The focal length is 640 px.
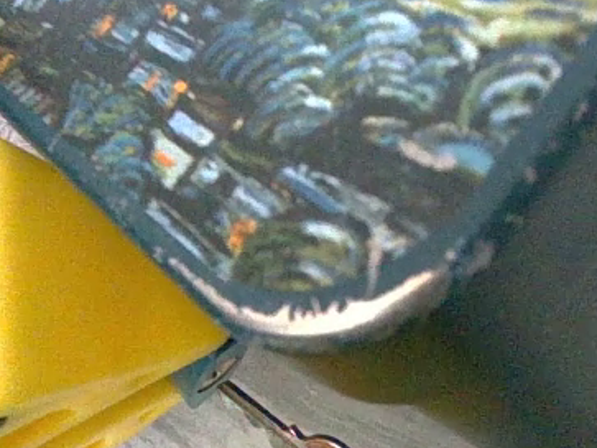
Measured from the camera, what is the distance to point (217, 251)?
0.052 metres

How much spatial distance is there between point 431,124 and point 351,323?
16 mm

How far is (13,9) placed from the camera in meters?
0.090

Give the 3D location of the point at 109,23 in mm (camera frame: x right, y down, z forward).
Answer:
(-21, -22, 75)

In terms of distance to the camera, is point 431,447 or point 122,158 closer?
point 122,158

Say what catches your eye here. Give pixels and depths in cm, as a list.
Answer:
- key (286, 429): 14.3 cm

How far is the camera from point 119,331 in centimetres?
8.1

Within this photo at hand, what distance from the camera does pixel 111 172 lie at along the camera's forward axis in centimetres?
6.3

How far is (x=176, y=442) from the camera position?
0.160 metres

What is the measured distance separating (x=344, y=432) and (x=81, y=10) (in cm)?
9.6

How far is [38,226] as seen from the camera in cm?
7.8

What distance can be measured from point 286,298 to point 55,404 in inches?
1.59

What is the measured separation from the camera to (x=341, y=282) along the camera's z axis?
0.147 ft

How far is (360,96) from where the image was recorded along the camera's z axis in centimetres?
5.1

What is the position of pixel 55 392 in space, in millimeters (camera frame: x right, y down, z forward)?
(-26, 18, 71)

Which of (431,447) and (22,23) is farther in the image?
(431,447)

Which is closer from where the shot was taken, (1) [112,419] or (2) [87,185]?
(2) [87,185]
